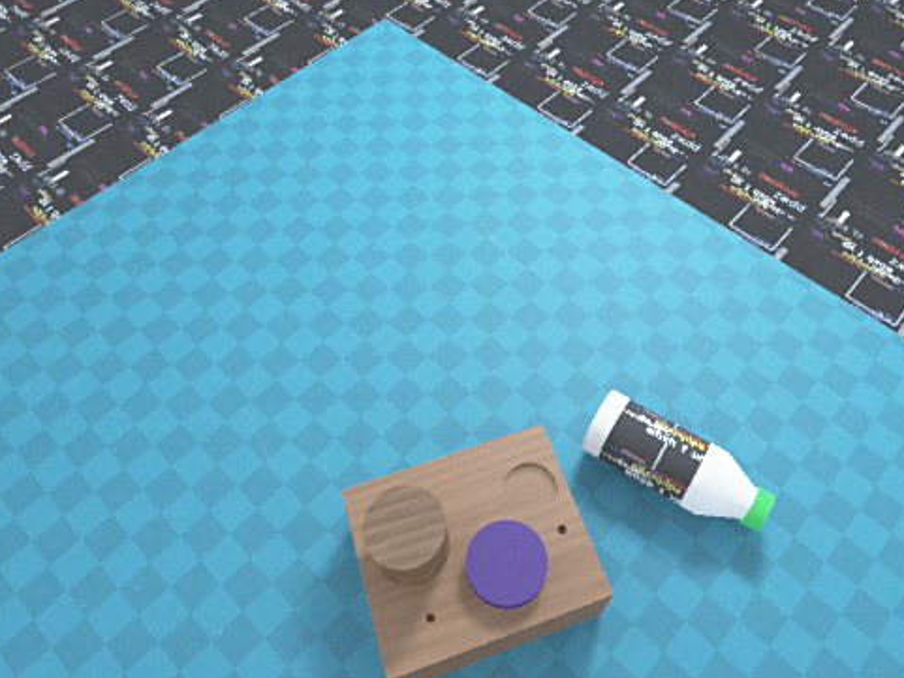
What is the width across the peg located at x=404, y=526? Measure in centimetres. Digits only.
5.3
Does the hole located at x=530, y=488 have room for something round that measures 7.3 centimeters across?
No
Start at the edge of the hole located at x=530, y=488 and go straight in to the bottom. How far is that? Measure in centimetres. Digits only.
0.4
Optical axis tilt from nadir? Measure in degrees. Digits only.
31
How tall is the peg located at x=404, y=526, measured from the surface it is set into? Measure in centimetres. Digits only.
4.7
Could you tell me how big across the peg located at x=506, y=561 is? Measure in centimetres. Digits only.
5.4
